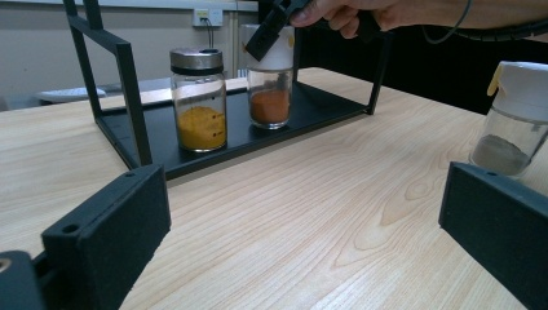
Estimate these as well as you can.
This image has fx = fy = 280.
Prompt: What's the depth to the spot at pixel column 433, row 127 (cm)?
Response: 50.0

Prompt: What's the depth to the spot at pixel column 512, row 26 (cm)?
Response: 31.3

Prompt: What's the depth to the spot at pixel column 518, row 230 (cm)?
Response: 6.6

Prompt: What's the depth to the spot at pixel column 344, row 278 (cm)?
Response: 21.0

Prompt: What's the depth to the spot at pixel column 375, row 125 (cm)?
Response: 48.8

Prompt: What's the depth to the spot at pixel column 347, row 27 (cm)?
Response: 35.9

